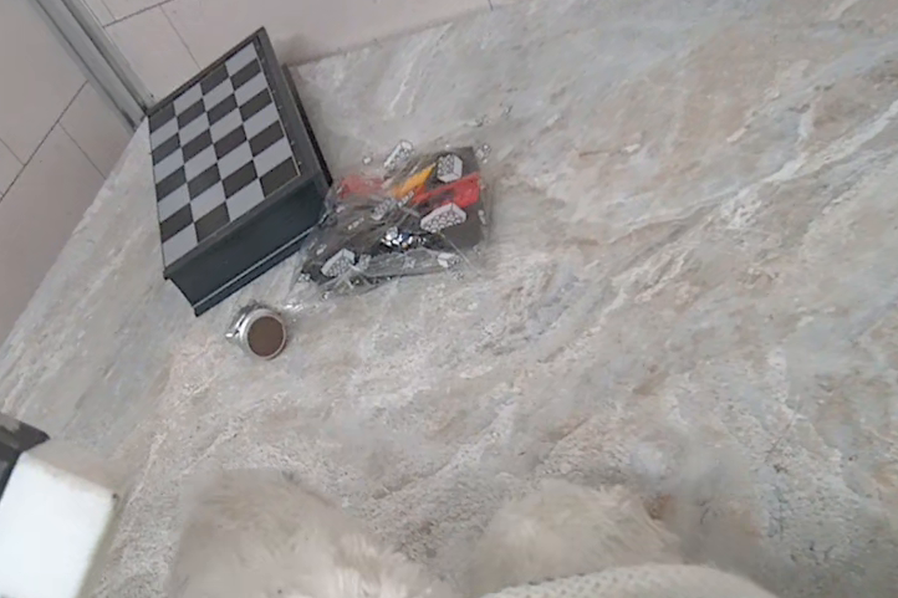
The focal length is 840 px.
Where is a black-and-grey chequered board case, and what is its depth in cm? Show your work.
Position in the image: (236, 164)
Endpoints: (157, 223), (305, 121)
Size in the image = sqrt((305 - 157)^2 + (223 - 121)^2) = 180 px
True size: about 12.7 cm
Distance from the camera = focal length * true size / size in the image = 840 * 12.7 / 180 = 59.3 cm
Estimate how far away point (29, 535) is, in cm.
15.5
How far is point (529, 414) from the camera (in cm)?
39.9
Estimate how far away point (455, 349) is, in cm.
44.7
